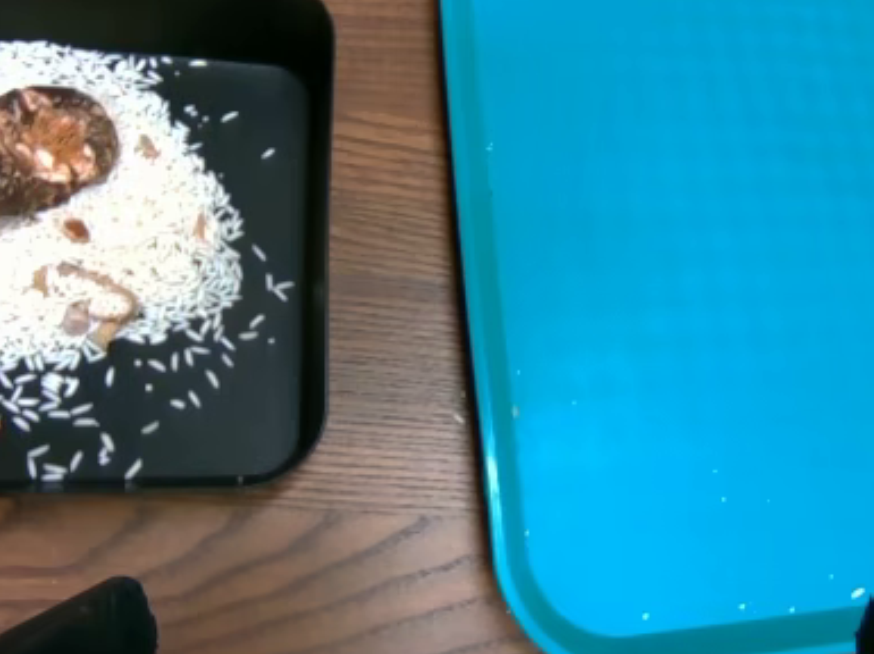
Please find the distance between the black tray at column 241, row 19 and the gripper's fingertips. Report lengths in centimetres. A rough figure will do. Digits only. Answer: 27
